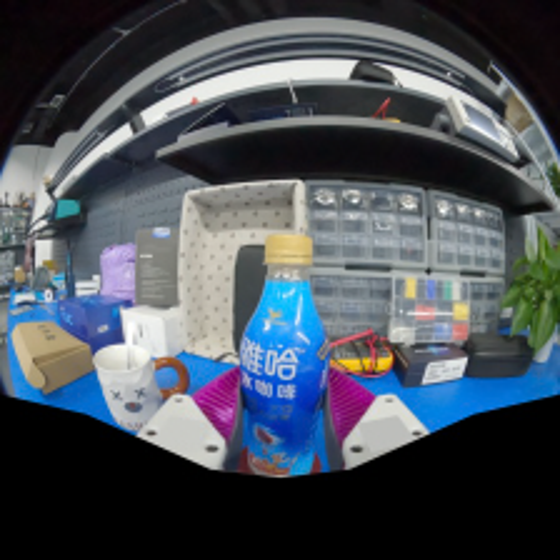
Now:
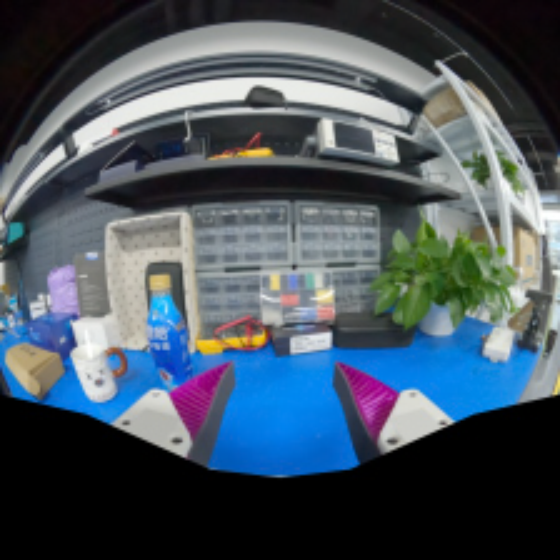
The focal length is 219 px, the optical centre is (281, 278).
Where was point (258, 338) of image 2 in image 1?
[384, 361]
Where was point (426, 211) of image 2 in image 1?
[526, 222]
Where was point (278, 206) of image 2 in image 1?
[412, 192]
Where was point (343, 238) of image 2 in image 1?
[475, 242]
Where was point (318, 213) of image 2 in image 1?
[452, 208]
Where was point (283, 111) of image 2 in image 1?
[397, 89]
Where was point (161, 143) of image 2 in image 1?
[257, 113]
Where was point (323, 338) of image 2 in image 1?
[459, 365]
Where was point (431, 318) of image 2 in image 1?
[539, 342]
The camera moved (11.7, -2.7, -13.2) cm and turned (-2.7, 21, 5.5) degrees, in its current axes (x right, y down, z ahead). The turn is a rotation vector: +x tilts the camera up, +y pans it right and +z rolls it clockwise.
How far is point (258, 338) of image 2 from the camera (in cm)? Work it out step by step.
Match in image 1: (384, 361)
Lens distortion: too large to triangulate
Depth by eye ≈ 52.1 cm
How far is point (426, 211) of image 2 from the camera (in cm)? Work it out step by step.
Match in image 1: (526, 222)
Lens distortion: too large to triangulate
Depth by eye ≈ 81.4 cm
